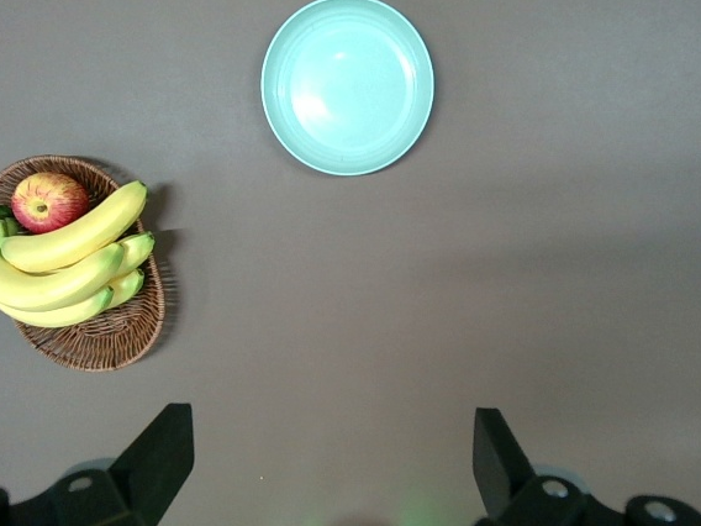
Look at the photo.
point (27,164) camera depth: 22.4 in
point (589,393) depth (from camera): 25.5 in
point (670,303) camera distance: 24.2 in
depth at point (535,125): 22.4 in
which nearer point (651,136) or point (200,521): Point (651,136)
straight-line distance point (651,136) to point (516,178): 6.7 in
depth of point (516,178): 23.0 in
